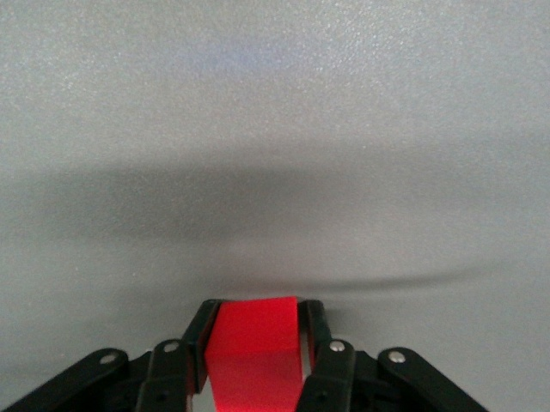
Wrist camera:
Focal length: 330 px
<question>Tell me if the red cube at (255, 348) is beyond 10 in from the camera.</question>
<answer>nope</answer>
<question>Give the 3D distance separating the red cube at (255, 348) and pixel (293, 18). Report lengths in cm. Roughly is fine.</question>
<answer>About 12 cm.</answer>
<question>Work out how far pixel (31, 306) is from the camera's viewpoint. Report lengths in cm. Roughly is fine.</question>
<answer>Its depth is about 15 cm.</answer>
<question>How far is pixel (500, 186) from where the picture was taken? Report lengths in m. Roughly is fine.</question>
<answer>Roughly 0.14 m from the viewpoint.</answer>
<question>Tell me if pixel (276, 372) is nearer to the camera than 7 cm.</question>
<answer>nope</answer>
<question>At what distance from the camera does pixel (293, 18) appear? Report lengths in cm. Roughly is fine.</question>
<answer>The camera is 12 cm from pixel (293, 18).</answer>
